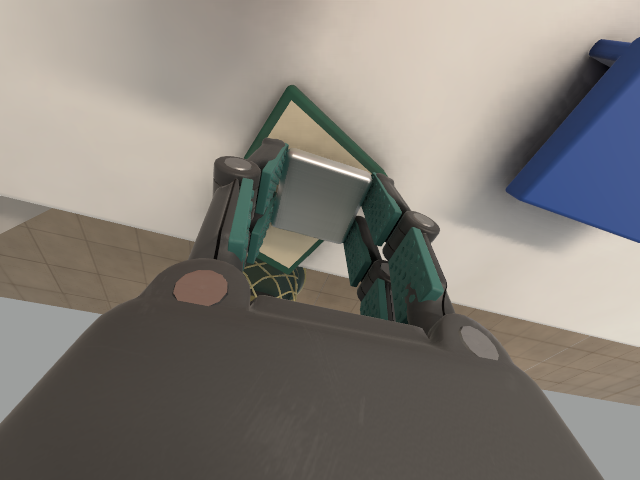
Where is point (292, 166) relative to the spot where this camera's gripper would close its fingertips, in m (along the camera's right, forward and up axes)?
(-0.014, -0.009, 0.022)

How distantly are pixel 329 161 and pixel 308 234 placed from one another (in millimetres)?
47

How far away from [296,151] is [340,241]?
0.202ft

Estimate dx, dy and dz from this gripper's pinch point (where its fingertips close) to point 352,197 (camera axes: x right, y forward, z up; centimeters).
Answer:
(1.9, 0.1, 0.7)

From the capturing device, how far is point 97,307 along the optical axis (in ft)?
5.780

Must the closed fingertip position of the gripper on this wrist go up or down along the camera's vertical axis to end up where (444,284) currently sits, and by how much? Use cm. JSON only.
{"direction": "down", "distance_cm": 3.0}

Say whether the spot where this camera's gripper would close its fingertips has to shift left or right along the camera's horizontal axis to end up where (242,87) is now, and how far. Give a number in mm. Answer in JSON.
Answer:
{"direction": "left", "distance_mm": 49}

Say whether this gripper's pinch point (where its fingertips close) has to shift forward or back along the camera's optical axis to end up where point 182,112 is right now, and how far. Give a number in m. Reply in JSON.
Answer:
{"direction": "forward", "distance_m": 0.027}

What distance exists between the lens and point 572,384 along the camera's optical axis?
8.343 feet

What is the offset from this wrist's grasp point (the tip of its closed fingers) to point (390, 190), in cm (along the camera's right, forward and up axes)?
(3.6, -1.6, 0.8)

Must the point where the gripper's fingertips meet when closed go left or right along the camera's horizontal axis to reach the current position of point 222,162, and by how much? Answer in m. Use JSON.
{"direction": "left", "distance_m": 0.033}

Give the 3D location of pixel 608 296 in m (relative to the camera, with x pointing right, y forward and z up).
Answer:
(0.339, 0.266, -0.066)

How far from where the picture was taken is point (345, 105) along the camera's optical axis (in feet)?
0.499

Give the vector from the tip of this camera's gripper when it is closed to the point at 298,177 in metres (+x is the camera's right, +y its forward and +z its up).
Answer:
(-0.011, -0.006, 0.017)

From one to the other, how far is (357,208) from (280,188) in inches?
1.82

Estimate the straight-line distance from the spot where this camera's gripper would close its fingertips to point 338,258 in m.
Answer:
0.113

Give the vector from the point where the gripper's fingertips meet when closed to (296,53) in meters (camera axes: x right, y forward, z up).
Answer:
(-0.013, 0.008, 0.095)

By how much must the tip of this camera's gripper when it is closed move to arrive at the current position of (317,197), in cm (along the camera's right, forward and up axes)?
(-0.1, 0.1, 0.7)

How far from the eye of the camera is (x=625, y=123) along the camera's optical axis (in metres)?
0.124

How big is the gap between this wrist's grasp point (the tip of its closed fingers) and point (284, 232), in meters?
0.071
